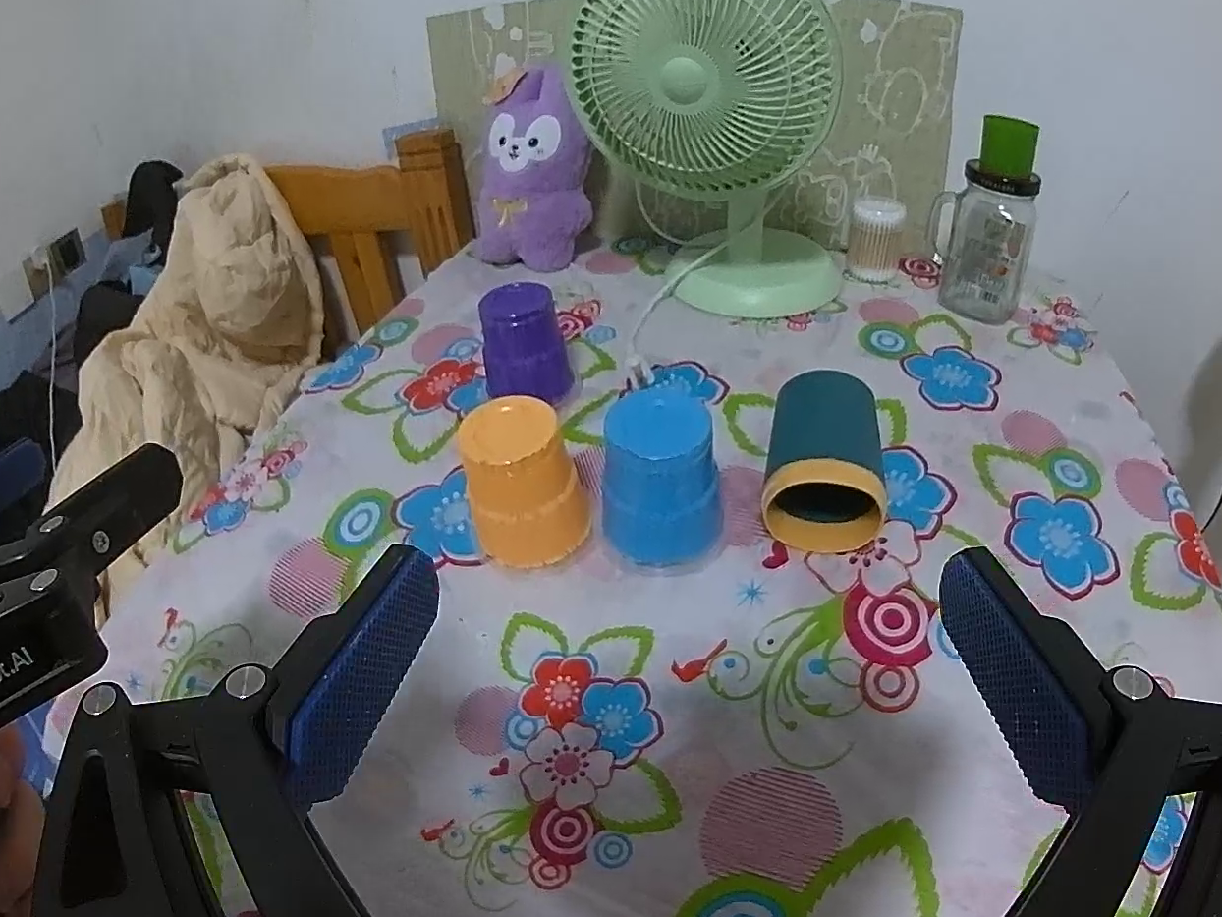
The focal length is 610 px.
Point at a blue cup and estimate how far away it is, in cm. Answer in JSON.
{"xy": [661, 483], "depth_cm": 28.1}
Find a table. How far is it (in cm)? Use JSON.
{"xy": [594, 689], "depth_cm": 25.7}
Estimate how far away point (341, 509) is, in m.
0.349
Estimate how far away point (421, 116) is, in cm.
65.9
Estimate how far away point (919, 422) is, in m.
0.408
